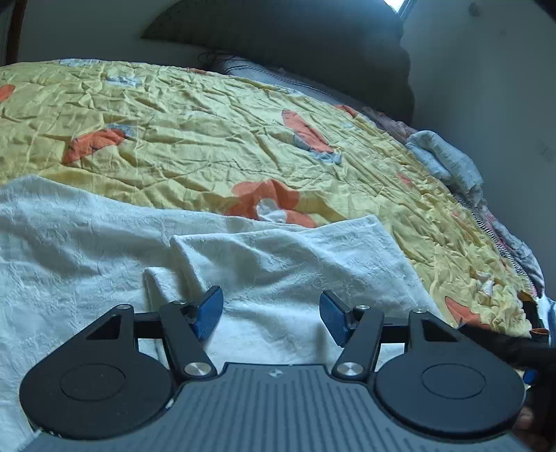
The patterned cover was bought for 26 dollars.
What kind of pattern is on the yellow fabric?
Flowers and leaves
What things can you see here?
A pale folded cloth, a yellow patterned cover, a dark rounded padded object, some bluish fabric and black gripper fingers are in view.
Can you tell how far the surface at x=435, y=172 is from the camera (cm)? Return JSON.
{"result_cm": 80.7}
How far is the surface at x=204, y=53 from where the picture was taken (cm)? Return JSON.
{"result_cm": 96.3}
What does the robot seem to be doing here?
Handling or folding cloth
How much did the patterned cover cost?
26 dollars
